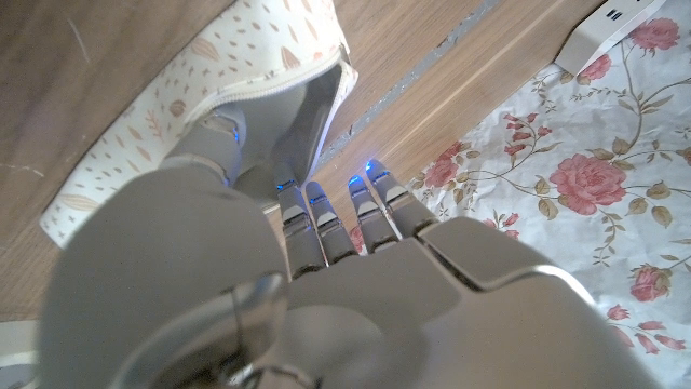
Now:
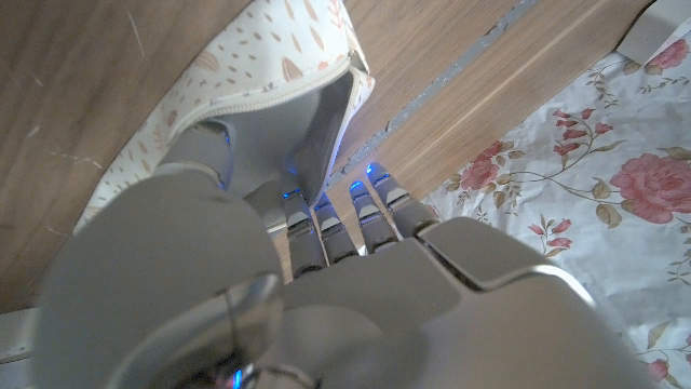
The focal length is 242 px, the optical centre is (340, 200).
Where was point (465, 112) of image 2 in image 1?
[425, 116]
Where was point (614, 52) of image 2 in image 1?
[553, 63]
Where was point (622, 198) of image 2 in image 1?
[558, 193]
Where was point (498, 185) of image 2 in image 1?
[457, 183]
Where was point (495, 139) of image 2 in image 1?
[454, 140]
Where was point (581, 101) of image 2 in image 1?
[527, 106]
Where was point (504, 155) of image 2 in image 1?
[463, 154]
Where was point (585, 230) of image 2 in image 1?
[530, 222]
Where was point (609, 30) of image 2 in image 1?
[547, 44]
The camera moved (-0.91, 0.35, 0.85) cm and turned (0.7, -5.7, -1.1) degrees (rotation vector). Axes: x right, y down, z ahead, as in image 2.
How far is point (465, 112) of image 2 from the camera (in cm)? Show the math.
Same point in image 1: (425, 116)
Lens distortion: small, but non-square pixels can throw off triangulation
Depth by eye: about 29.3 cm
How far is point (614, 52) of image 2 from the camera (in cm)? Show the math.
Same point in image 1: (553, 63)
Lens distortion: small, but non-square pixels can throw off triangulation
Depth by eye: about 38.1 cm
